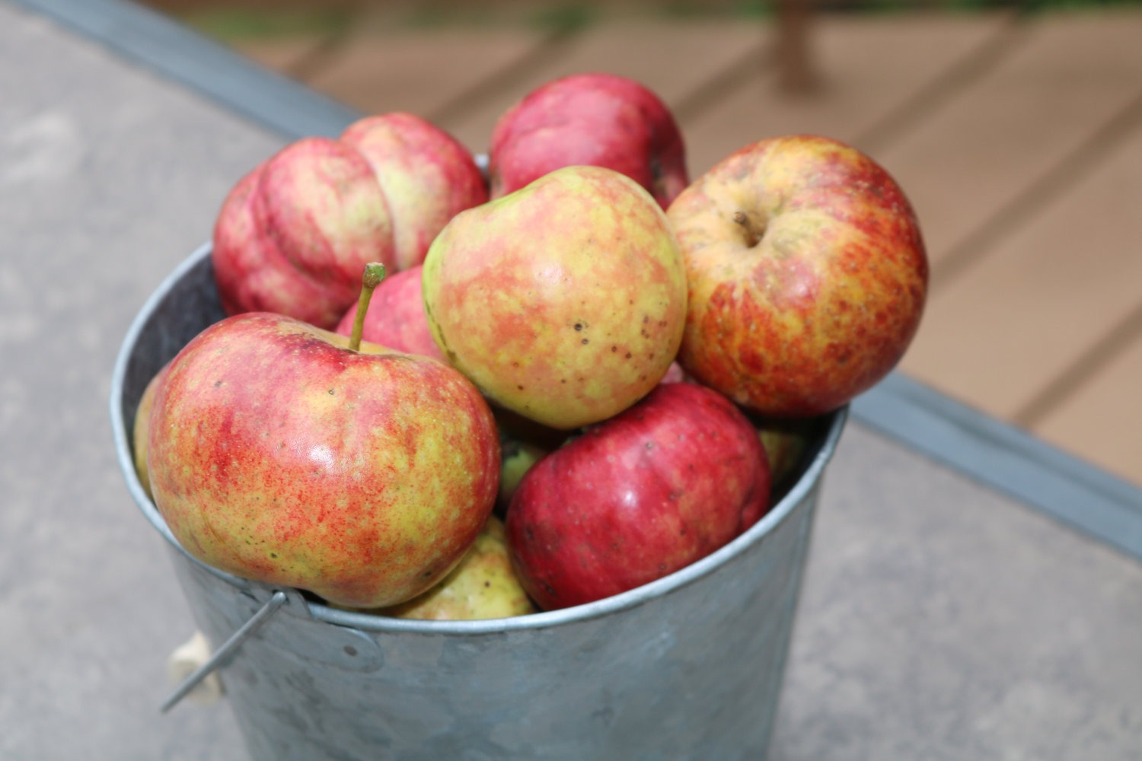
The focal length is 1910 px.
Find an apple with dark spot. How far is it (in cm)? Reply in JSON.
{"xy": [797, 274], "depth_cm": 50.7}
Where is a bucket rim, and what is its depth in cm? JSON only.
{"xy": [447, 628], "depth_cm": 44.4}
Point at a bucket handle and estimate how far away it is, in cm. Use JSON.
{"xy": [226, 648], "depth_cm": 46.6}
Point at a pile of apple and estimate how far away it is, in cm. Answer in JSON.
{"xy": [523, 354], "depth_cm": 49.0}
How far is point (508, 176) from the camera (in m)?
0.565
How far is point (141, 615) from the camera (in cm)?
70.4
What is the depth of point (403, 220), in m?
0.563
